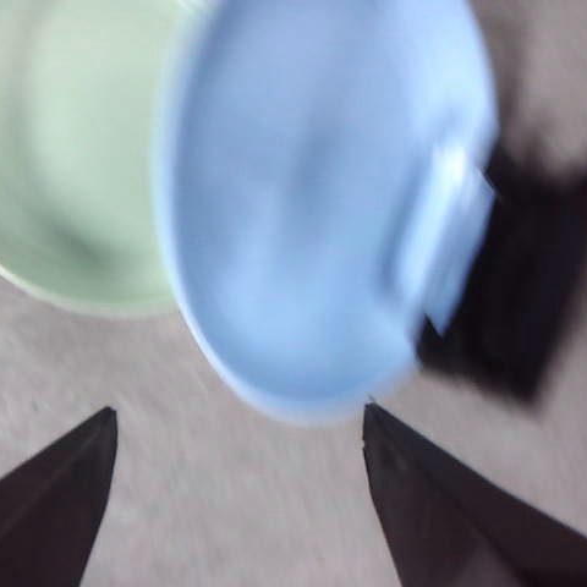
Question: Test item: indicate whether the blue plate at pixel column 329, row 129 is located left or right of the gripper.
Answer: Right, that's it.

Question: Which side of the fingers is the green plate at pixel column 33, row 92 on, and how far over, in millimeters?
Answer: It comes to 105 millimeters left.

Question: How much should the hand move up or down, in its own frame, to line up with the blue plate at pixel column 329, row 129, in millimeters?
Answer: The gripper should go 50 millimeters up.

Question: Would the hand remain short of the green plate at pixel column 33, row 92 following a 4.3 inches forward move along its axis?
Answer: Yes.

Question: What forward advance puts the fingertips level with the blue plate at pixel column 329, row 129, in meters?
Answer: 0.157 meters from the fingertips.

